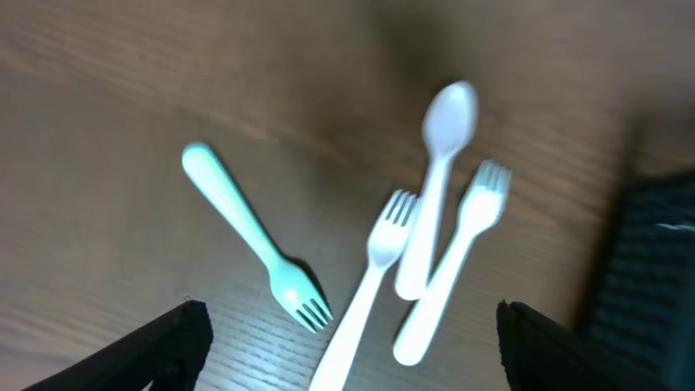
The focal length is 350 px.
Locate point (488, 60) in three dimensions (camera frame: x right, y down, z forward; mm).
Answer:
(108, -106, 273)

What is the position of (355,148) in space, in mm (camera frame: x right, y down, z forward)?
(4, -35, 262)

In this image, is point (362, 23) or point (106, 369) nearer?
point (106, 369)

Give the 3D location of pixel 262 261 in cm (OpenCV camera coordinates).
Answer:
(-6.2, 4.6, 25.2)

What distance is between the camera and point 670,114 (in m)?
0.28

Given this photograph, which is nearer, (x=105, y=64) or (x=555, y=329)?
(x=555, y=329)

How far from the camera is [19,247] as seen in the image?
0.24 m

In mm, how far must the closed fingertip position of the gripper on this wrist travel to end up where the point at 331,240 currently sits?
161

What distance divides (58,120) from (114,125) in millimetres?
40

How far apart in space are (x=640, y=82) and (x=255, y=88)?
0.30m

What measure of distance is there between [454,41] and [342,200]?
0.15m

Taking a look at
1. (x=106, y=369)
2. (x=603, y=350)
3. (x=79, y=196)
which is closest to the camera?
(x=106, y=369)

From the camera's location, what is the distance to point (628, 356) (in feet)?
0.67

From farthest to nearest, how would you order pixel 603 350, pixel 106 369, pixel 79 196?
pixel 79 196 > pixel 603 350 > pixel 106 369

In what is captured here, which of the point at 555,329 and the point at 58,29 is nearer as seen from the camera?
the point at 555,329

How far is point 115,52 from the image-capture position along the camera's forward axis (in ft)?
0.85

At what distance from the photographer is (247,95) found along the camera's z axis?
261 millimetres

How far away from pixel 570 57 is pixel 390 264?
21.8cm

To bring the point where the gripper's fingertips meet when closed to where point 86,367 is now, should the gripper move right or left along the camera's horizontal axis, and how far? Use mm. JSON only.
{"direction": "left", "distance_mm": 46}

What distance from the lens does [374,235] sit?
25.5 centimetres

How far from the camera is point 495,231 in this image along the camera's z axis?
0.862ft

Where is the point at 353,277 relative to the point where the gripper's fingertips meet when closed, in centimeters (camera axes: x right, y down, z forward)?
(0.4, 2.5, 15.9)

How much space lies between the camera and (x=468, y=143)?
26.7cm

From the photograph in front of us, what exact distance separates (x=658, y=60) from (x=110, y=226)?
44.0cm

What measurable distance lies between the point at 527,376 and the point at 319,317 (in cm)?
18.6

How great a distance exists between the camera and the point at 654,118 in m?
0.28

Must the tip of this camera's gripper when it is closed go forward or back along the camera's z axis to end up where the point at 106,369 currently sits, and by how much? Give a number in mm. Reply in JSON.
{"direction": "back", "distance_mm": 33}
